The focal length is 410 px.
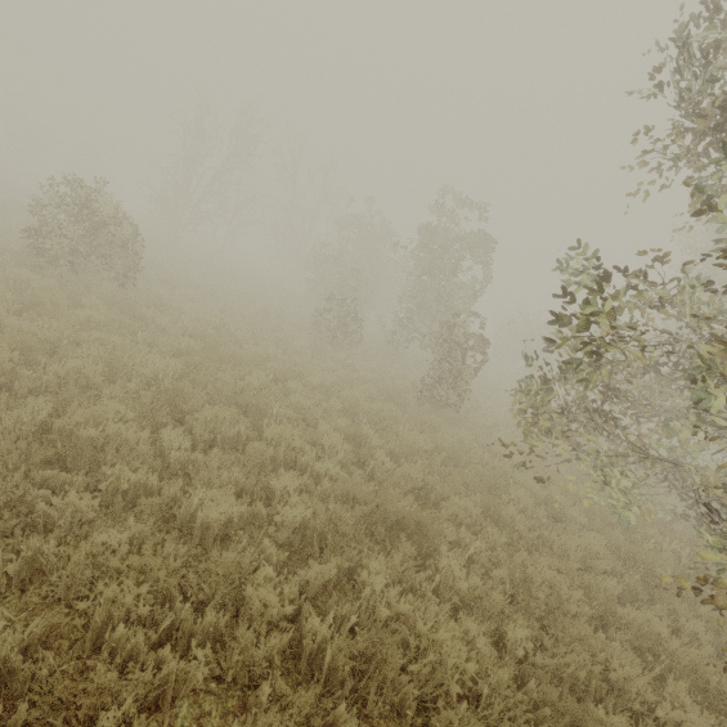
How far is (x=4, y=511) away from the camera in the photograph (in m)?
3.19

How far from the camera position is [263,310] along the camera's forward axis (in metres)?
16.3

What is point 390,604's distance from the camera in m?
4.17

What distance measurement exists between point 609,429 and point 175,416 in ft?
21.9

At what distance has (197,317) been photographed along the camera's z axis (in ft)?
41.2

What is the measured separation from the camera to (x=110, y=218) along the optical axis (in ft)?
37.3

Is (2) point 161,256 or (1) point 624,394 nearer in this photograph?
(1) point 624,394

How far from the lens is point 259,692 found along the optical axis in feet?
9.60

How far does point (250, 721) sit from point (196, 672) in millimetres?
535

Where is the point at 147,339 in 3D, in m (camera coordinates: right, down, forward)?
(-4.85, -0.55, 9.12)

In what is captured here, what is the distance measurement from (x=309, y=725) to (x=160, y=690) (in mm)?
1061

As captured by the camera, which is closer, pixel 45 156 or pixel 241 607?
pixel 241 607

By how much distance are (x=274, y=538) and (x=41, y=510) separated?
2319 millimetres

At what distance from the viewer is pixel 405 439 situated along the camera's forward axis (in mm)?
8010

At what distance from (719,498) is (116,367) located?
1019 cm

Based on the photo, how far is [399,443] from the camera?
8155 mm

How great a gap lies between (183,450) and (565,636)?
196 inches

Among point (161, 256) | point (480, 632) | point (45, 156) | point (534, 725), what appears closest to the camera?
point (534, 725)

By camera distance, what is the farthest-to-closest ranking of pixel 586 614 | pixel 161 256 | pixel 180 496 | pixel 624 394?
pixel 161 256
pixel 624 394
pixel 586 614
pixel 180 496

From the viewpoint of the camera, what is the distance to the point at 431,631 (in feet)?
12.7

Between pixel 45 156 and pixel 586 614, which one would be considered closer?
pixel 586 614
